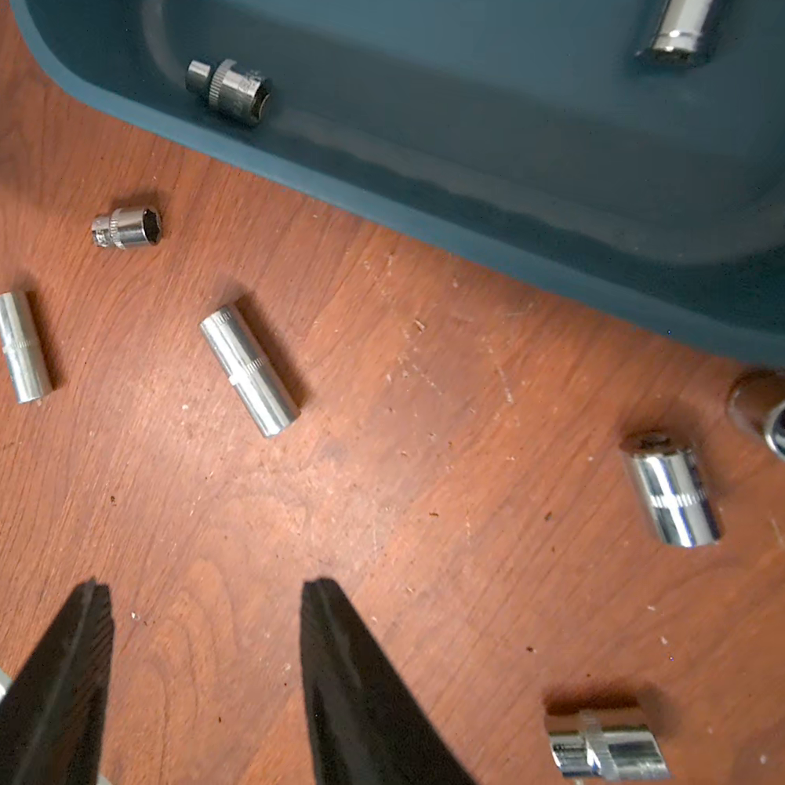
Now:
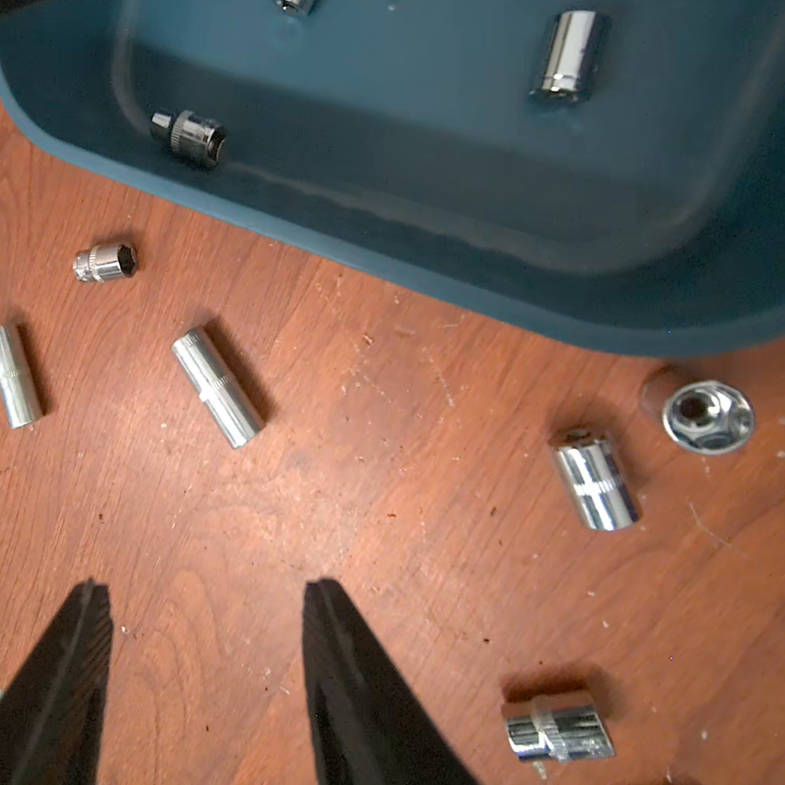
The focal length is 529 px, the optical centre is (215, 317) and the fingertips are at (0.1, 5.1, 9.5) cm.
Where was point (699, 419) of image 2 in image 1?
out of view
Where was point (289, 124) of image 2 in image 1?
[345, 79]
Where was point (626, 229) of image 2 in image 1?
[733, 216]
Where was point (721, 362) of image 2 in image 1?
out of view
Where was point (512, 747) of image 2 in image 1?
[554, 761]
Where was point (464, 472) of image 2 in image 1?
[519, 473]
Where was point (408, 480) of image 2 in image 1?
[454, 478]
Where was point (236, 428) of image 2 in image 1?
[269, 416]
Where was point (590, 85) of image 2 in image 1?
[711, 45]
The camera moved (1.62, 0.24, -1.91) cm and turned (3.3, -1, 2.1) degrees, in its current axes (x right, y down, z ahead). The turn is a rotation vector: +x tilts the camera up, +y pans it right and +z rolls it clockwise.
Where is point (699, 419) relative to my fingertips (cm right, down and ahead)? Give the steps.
In image 1: out of view, so can't triangulate
Depth by eye ≈ 14.7 cm
Right of the camera = (x − centre x) × depth / focal length = (699 − 215) × 14.7 / 529 = 13.4 cm
Down from the camera = (y − centre y) × depth / focal length = (419 − 317) × 14.7 / 529 = 2.8 cm
Offset = (right, down, depth) − fingertips = (13.4, 2.8, 14.7) − (0.1, 5.1, 9.5) = (13.3, -2.3, 5.2) cm
Between the fingers? no
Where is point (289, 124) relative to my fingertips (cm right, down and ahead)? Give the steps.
In image 1: (345, 79)
Lens distortion: small
With the camera's turn undone = (345, 79) rotated by (-3.3, 1, -2.1) degrees = (343, 109)
Parallax in x = 343 − 289 = 54 px
Pixels from centre = 343 − 215 = 128 px
Depth = (focal length × move right − pixels from centre × move ahead) / parallax = (529 × 1.62 − 128 × (-1.91)) / 54 = (856.98 − (-244.48)) / 54 = 1101.46 / 54 = 20.4 cm
Right of the camera ≈ 2.9 cm
Down from the camera ≈ -6.9 cm
Offset = (right, down, depth) − fingertips = (2.9, -6.9, 20.4) − (0.1, 5.1, 9.5) = (2.8, -12.0, 10.9) cm
Between the fingers? no
